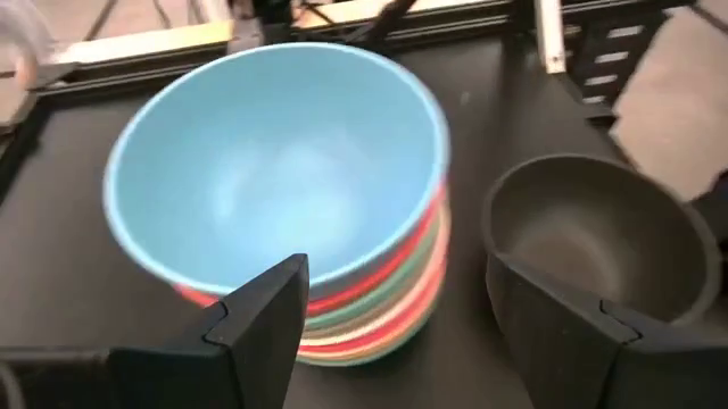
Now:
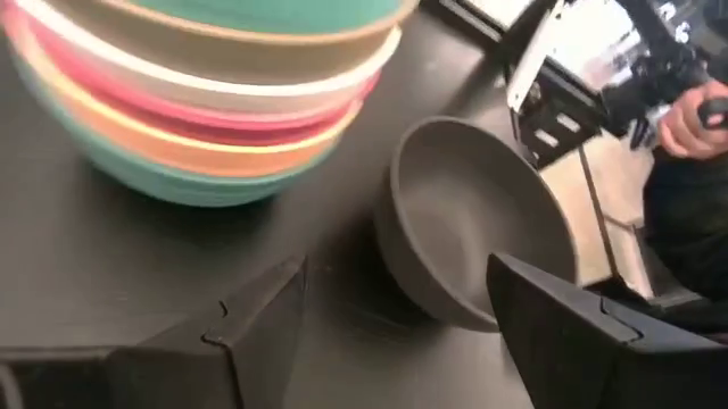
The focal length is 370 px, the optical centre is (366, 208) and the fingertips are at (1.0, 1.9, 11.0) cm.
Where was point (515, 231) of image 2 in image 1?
[630, 226]
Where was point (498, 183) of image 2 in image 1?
[587, 188]
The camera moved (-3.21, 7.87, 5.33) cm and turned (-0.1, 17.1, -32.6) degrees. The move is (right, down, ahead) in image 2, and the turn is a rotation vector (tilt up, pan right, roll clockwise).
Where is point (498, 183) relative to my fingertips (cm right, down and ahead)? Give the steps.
Match in image 1: (587, 188)
Lens distortion: small
With the camera's turn undone = (587, 188) rotated by (0.1, -17.1, 32.6) degrees = (441, 270)
Shift in y = 270 − 183 = 87 px
Pixels from centre = 270 − 208 = 62 px
Depth = (focal length × move down − pixels from centre × move ahead) ÷ shift = (370 × 7.87 − 62 × 5.33) ÷ 87 = (2911.9 − 330.46) ÷ 87 = 2581.44 ÷ 87 = 29.7 cm
Right of the camera = (x − centre x) × depth ÷ focal length = (498 − 366) × 29.7 ÷ 370 = 10.6 cm
Down from the camera = (y − centre y) × depth ÷ focal length = (183 − 208) × 29.7 ÷ 370 = -2.0 cm
Offset = (right, down, depth) − fingertips = (10.6, -2.0, 29.7) − (1.0, 1.9, 11.0) = (9.6, -3.9, 18.7) cm
Between the fingers? no
